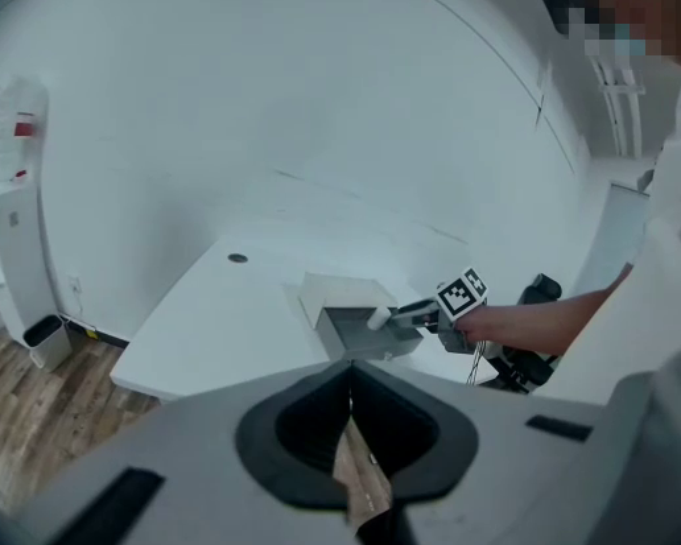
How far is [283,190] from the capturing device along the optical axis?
656mm

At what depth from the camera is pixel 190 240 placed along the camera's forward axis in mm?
638

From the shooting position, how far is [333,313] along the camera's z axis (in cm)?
44.8

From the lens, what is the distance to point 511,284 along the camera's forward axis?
1.27m

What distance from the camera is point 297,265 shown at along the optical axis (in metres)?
0.71

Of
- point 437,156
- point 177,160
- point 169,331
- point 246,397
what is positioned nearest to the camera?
point 246,397

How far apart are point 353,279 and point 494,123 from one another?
104.5cm

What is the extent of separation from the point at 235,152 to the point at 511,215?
1.45 meters

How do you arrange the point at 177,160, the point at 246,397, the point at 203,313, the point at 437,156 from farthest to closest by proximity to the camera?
the point at 437,156
the point at 177,160
the point at 203,313
the point at 246,397

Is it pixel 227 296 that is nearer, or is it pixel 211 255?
pixel 227 296

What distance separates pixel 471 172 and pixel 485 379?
88.1 centimetres

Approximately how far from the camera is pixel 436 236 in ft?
2.94

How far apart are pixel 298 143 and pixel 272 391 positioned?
2.375 ft

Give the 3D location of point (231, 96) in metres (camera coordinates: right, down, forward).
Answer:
(-0.361, -0.567, 0.471)

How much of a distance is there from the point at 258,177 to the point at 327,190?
0.823 feet

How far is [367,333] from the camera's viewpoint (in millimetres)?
463

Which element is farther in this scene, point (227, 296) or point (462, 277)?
point (227, 296)

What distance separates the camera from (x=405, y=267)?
93.1 cm

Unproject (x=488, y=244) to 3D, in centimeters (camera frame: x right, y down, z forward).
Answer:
(88.4, -16.1, 101.0)

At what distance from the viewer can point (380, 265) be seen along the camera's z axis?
2.924 ft

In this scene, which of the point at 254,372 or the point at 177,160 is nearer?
the point at 254,372

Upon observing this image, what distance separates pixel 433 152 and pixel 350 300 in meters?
0.71

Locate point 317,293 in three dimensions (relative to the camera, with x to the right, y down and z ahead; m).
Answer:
(-0.054, 0.049, 0.460)
